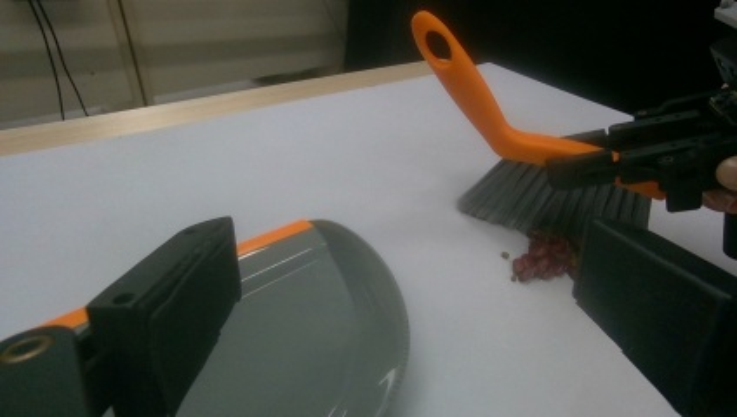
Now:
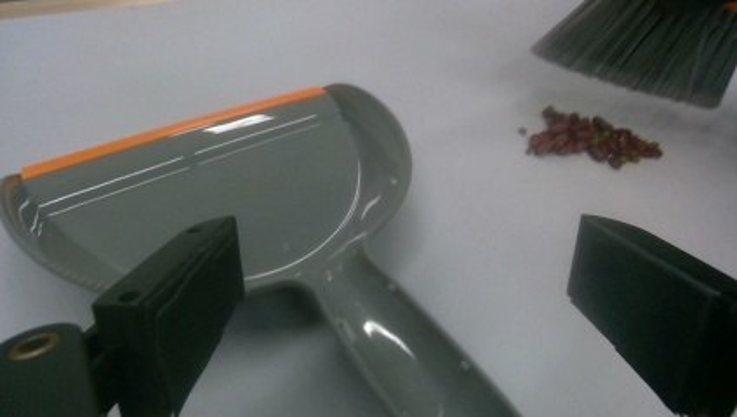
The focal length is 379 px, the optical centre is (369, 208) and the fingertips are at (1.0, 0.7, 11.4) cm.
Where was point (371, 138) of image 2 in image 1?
[361, 277]
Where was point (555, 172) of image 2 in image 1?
[543, 296]
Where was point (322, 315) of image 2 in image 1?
out of view
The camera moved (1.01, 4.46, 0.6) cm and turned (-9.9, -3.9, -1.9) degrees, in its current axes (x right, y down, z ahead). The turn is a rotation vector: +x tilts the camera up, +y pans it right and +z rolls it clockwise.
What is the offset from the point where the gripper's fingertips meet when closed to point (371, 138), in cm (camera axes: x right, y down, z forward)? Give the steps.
Same point in image 1: (361, 277)
Lens distortion: small
Without the rotation = (361, 277) rotated by (9.9, 3.9, 1.9) degrees = (386, 211)
Parallax in y = 211 − 138 = 73 px
Pixels from centre = 211 − 208 = 3 px
Depth = (focal length × move down − pixels from centre × move ahead) ÷ parallax = (379 × 4.46 − 3 × 0.6) ÷ 73 = (1690.34 − 1.8) ÷ 73 = 1688.54 ÷ 73 = 23.1 cm
Right of the camera = (x − centre x) × depth ÷ focal length = (371 − 369) × 23.1 ÷ 379 = 0.1 cm
Down from the camera = (y − centre y) × depth ÷ focal length = (138 − 208) × 23.1 ÷ 379 = -4.3 cm
Offset = (right, down, depth) − fingertips = (0.1, -4.3, 23.1) − (1.0, 0.7, 11.4) = (-0.9, -5.0, 11.7) cm
Between the fingers? no
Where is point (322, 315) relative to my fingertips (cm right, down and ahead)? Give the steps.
Same point in image 1: out of view, so can't triangulate
Estimated depth ≈ 15.7 cm
Right of the camera = (x − centre x) × depth ÷ focal length = (322 − 369) × 15.7 ÷ 379 = -1.9 cm
Down from the camera = (y − centre y) × depth ÷ focal length = (315 − 208) × 15.7 ÷ 379 = 4.4 cm
Offset = (right, down, depth) − fingertips = (-1.9, 4.4, 15.7) − (1.0, 0.7, 11.4) = (-2.9, 3.7, 4.3) cm
Between the fingers? no
